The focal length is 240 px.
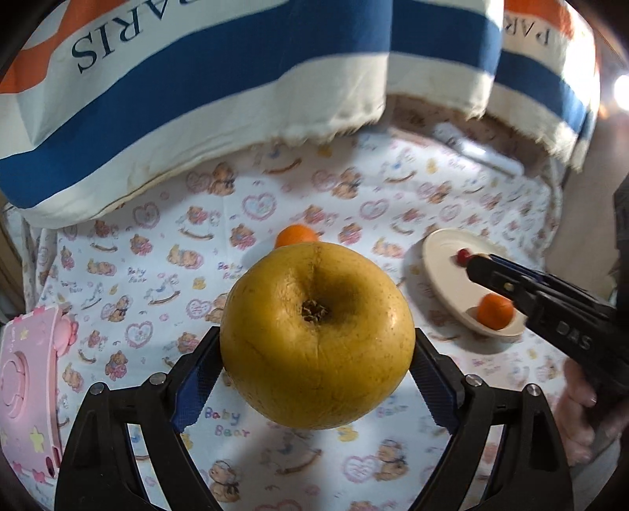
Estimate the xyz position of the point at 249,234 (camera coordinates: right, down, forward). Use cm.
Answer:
(-7.3, -3.3, 27.1)

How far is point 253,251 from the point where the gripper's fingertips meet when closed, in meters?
0.176

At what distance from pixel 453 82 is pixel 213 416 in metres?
0.350

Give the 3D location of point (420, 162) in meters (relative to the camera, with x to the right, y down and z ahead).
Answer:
(0.124, -0.116, 0.244)

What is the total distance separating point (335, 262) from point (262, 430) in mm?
153

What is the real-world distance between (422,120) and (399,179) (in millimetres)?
159

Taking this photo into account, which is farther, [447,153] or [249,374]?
[447,153]

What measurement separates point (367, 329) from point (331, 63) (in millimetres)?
135

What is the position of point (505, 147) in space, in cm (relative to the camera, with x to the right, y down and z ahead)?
(40.1, -24.0, 33.8)

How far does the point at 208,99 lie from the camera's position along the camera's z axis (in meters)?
0.134

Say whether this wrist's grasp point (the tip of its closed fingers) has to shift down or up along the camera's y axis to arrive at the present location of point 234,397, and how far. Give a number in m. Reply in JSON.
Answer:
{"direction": "down", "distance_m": 0.077}

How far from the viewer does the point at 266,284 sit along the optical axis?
8.6 cm

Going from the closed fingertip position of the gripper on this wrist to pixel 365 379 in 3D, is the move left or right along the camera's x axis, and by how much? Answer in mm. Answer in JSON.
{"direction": "right", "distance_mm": 18}

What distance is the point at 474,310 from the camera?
24.8 cm

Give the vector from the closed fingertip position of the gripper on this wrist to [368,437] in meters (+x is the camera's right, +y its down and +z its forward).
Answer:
(0.045, 0.107, 0.023)

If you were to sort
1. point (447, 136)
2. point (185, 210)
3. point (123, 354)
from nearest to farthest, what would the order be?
1. point (123, 354)
2. point (185, 210)
3. point (447, 136)

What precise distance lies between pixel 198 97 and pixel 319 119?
0.309 ft

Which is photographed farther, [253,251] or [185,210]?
[253,251]

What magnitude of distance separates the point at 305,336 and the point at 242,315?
2.4 centimetres

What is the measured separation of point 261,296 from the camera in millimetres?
83

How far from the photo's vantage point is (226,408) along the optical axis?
0.162m

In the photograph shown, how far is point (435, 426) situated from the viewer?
0.516 feet

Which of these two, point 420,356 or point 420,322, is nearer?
point 420,356

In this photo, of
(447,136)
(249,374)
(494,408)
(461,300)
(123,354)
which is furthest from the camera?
(447,136)

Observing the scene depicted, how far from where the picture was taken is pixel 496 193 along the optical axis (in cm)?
29.2

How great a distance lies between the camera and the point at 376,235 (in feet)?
1.032

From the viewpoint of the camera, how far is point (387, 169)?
244 mm
